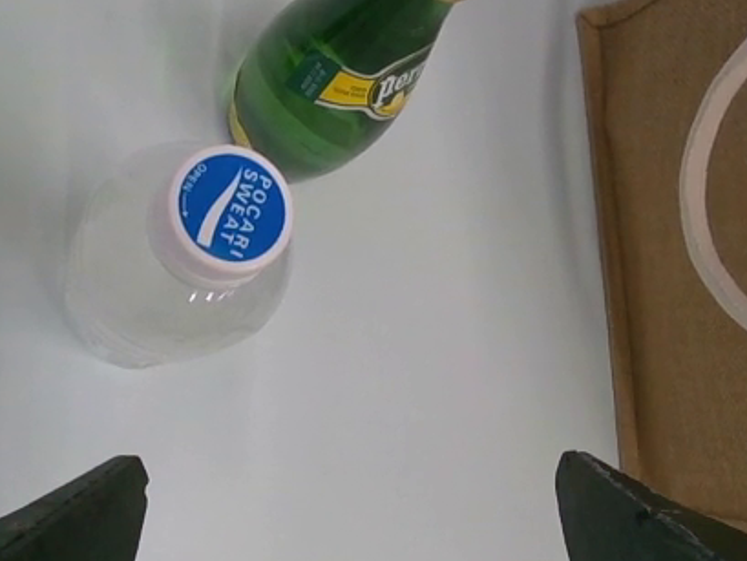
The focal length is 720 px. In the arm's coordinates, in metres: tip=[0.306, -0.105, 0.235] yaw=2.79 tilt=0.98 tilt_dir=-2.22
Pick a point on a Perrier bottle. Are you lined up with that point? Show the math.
Perrier bottle: pixel (333, 70)
Spot straight below the gripper: (173, 434)
Offset right in the image ≈ 0.040 m
Offset up in the image ≈ 0.140 m
Image right, in the arm's axes = (cos(yaw), sin(yaw)) = (cos(2.79), sin(2.79)) = (-0.939, 0.344)
Image up, in the arm's axes = (-sin(yaw), cos(yaw)) = (-0.344, -0.939)
Move = offset right × image right + offset up × image up = 0.040 × (-0.939, 0.344) + 0.140 × (-0.344, -0.939) = (-0.086, -0.118) m
New position = tip + move = (0.306, -0.105) + (-0.086, -0.118) = (0.220, -0.223) m
Distance to move = √((-0.086)² + (-0.118)²) = 0.146 m
Lined up (within 0.02 m)? 0.146 ≥ 0.02, so no
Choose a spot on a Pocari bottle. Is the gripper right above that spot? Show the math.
Pocari bottle: pixel (178, 262)
Spot straight below the gripper: (173, 434)
Offset right in the image ≈ -0.030 m
Offset up in the image ≈ 0.047 m
Image right, in the arm's axes = (cos(yaw), sin(yaw)) = (cos(2.79), sin(2.79)) = (-0.939, 0.344)
Image up, in the arm's axes = (-sin(yaw), cos(yaw)) = (-0.344, -0.939)
Move = offset right × image right + offset up × image up = -0.030 × (-0.939, 0.344) + 0.047 × (-0.344, -0.939) = (0.012, -0.054) m
New position = tip + move = (0.306, -0.105) + (0.012, -0.054) = (0.318, -0.159) m
Distance to move = √(0.012² + (-0.054)²) = 0.055 m
Lined up (within 0.02 m)? 0.055 ≥ 0.02, so no
